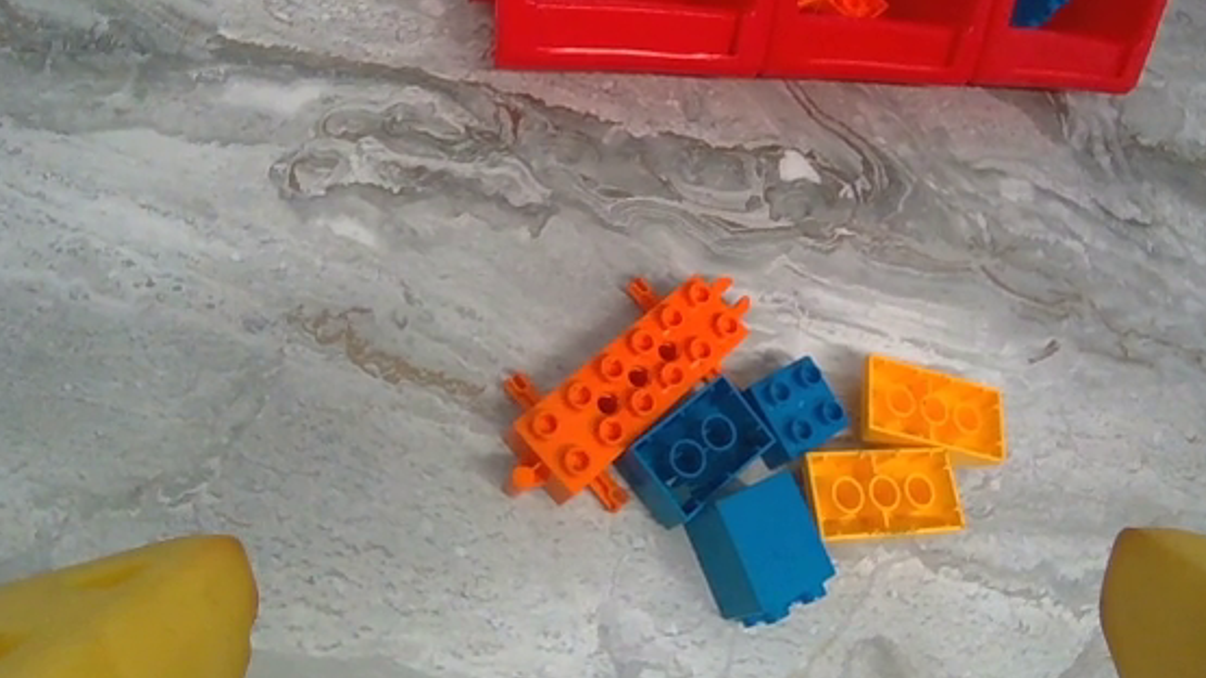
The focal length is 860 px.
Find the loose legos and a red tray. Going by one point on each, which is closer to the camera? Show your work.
Loose legos: at (750, 444), depth ~ 31.0 cm
Red tray: at (633, 29), depth ~ 35.0 cm
Comparison: 31.0 < 35.0
Answer: loose legos
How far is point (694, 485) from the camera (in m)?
0.30
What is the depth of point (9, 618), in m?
0.07
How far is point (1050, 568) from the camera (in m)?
0.35
